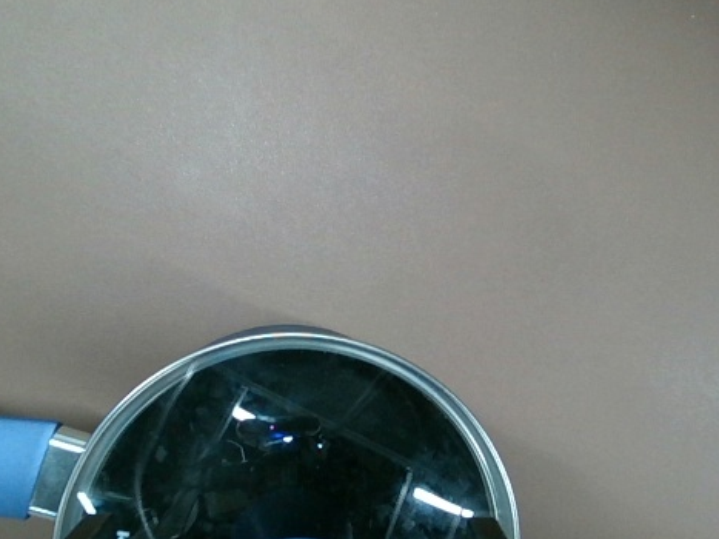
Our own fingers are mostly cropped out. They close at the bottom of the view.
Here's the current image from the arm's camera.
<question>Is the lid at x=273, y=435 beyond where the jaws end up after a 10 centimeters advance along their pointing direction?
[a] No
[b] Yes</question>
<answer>a</answer>
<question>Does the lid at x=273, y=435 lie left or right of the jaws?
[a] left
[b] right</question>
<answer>a</answer>
